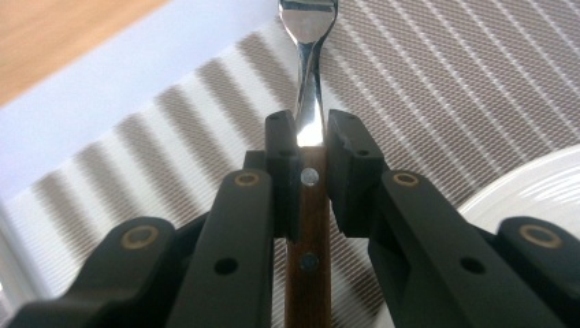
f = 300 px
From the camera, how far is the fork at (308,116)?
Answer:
roughly 112 millimeters
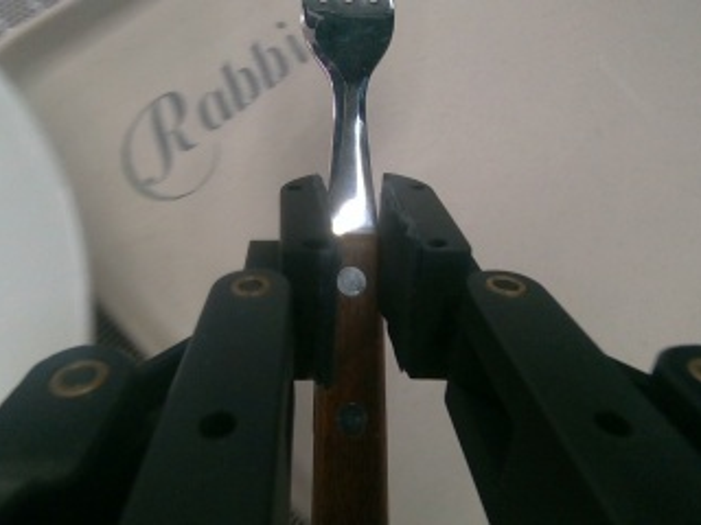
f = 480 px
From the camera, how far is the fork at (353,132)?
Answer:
roughly 117 millimeters
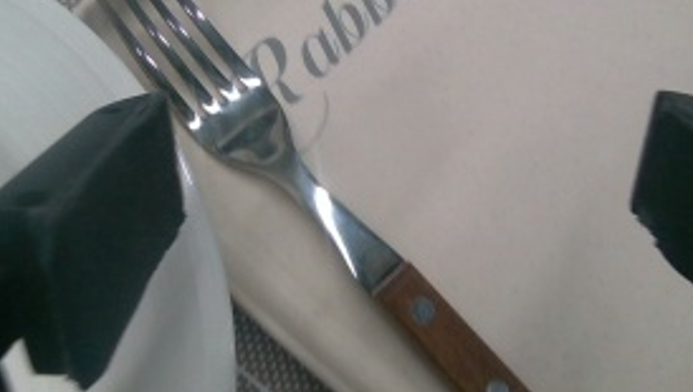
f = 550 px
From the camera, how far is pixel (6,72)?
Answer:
roughly 121 millimeters
